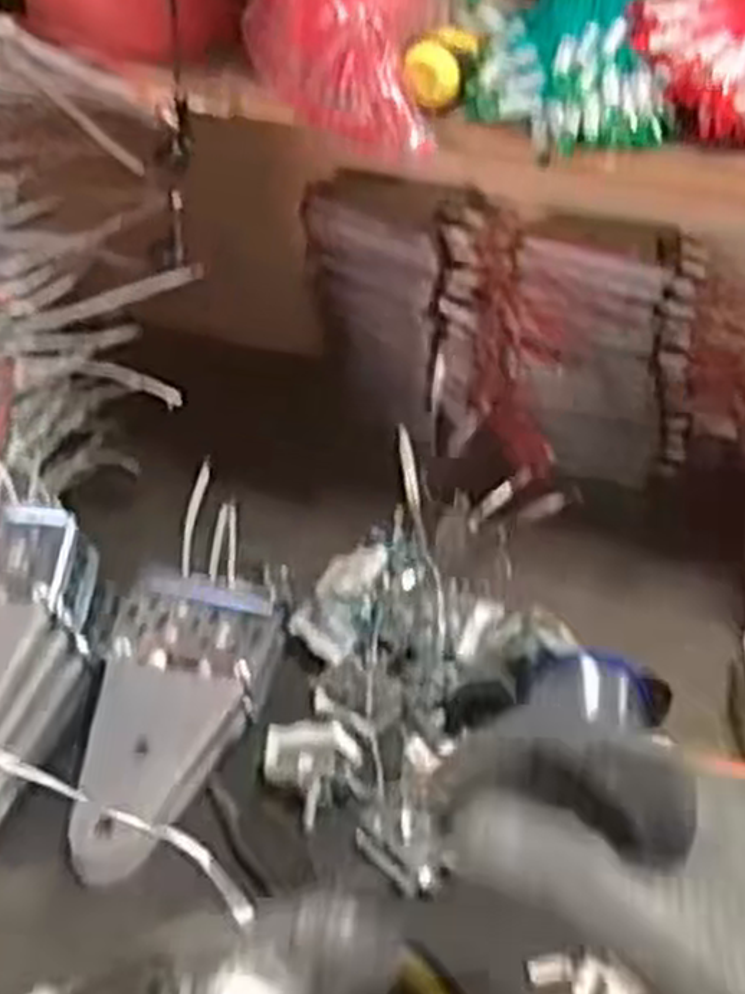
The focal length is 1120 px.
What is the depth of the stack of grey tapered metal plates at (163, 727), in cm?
53.9
